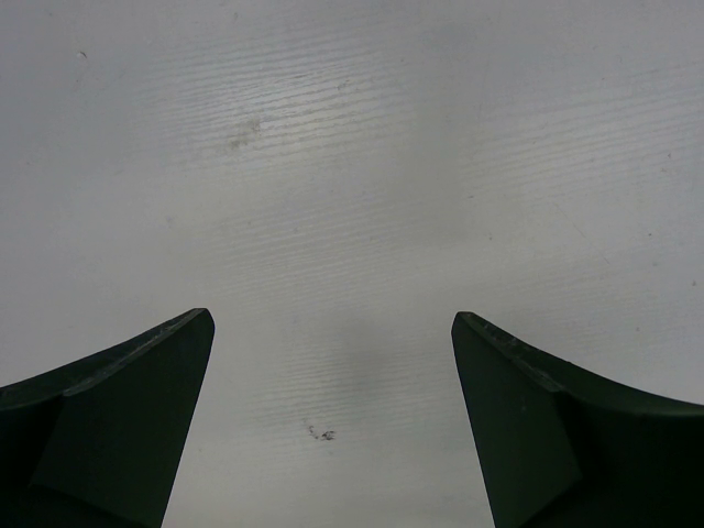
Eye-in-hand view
**Where along the depth axis is the point at [196, 270], counting from the camera? [cm]**
26.0

**Where along the depth axis is the point at [593, 342], counting from the camera? [cm]**
25.2

**Where along the depth axis is the point at [221, 292], counting from the camera? [cm]**
26.2

**Where along the depth axis is the point at [121, 425], counting from the camera? [cm]**
9.2

**Where along the depth axis is the point at [554, 91], counting from the camera? [cm]**
23.3

**Where along the depth axis is the point at [640, 144], counting from the camera? [cm]**
23.4

**what is distance of the point at [295, 19] to the camera
[cm]**
23.5

**Checking: how far is the point at [554, 91] from the point at [295, 19]? [cm]**
14.8

